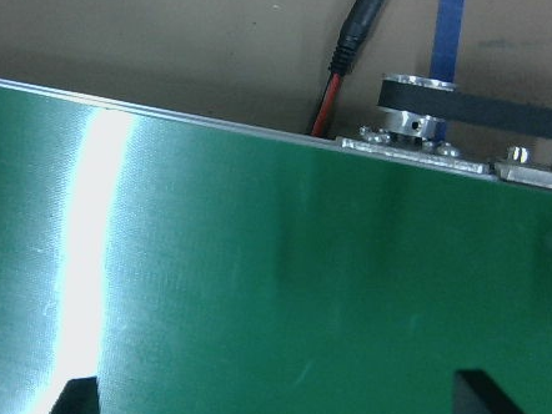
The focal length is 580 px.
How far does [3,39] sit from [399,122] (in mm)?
192

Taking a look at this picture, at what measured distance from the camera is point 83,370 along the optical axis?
8.53 inches

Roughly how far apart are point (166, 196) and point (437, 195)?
0.297 feet

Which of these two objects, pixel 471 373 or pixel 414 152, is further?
pixel 414 152

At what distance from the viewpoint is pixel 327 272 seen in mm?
198

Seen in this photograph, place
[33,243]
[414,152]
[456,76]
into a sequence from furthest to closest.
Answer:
[456,76], [33,243], [414,152]

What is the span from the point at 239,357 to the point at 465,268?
0.08 metres

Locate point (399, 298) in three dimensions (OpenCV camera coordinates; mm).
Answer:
(40, 30, 196)

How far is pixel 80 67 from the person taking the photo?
0.27 metres

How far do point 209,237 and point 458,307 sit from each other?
0.280 ft

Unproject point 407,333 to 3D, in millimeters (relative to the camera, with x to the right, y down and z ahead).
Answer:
(43, 42, 198)

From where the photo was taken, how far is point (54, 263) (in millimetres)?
211

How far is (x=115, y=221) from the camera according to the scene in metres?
0.20

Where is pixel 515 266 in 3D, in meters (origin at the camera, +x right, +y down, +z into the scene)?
(0.075, 0.018, 0.190)

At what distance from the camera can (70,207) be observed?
206 mm

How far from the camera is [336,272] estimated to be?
19.8 cm

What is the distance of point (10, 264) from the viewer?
8.39 inches

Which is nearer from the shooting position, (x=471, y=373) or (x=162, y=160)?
(x=471, y=373)

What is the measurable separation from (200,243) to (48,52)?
0.14m

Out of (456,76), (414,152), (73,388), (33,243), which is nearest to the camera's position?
(73,388)

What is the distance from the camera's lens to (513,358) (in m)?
0.20

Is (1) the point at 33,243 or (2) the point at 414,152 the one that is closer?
(2) the point at 414,152

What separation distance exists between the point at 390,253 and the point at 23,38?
200 mm
